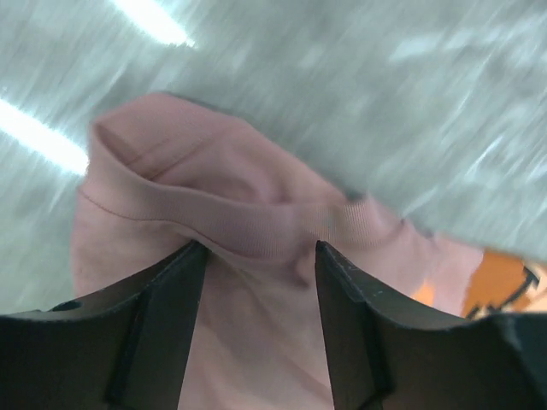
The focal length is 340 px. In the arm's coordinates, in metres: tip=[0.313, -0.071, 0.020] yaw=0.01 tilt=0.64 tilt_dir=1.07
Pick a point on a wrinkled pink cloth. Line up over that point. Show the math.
Wrinkled pink cloth: at (181, 171)
Going straight down, the gripper lands at: (258, 246)
Error right in the image ~ -0.030 m
Error up in the image ~ 0.034 m
Image right, in the arm's axes = (cos(yaw), sin(yaw)) = (cos(0.01), sin(0.01)) = (1.000, 0.010)
Image up, in the arm's axes = (-sin(yaw), cos(yaw)) = (-0.010, 1.000)
Move = error right * image right + error up * image up = -0.030 * (1.000, 0.010) + 0.034 * (-0.010, 1.000) = (-0.030, 0.034) m
Target = tip + move = (0.313, -0.071) + (-0.030, 0.034) = (0.283, -0.037) m
Distance to move = sqrt((-0.030)**2 + 0.034**2) = 0.045 m
Already lined up (within 0.02 m)? 0.045 >= 0.02, so no
